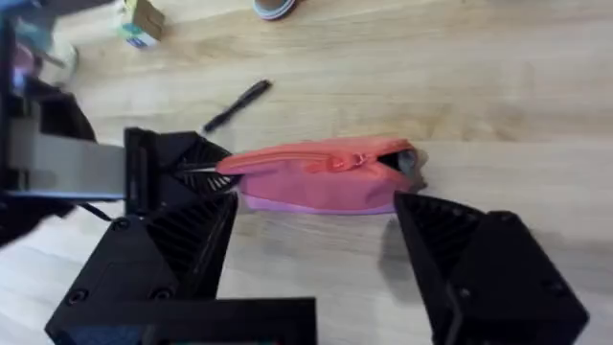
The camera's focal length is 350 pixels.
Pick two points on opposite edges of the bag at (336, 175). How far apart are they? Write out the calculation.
Physical size ~ 20.2 cm
Edge pixels: (243, 175), (420, 175)
Size in the image = 420 - 243 = 177 px
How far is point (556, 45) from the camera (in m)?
0.36
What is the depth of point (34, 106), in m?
0.32
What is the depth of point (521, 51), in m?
0.37
